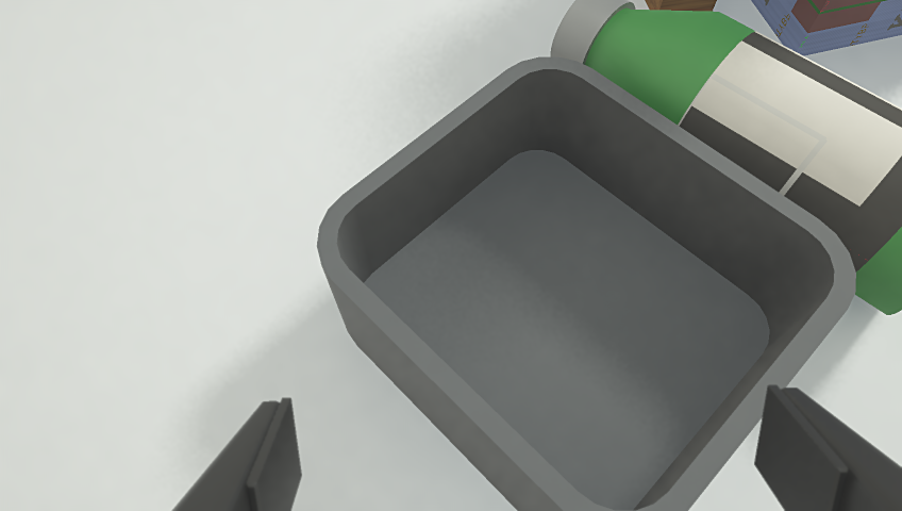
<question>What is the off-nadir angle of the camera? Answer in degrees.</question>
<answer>29</answer>
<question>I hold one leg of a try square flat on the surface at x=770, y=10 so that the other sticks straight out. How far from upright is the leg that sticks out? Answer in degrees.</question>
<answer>90</answer>
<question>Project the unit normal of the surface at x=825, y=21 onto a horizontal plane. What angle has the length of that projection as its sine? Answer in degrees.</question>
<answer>90</answer>
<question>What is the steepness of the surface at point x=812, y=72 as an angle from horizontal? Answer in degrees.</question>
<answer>13</answer>
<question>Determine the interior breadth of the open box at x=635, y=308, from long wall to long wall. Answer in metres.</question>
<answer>0.090</answer>
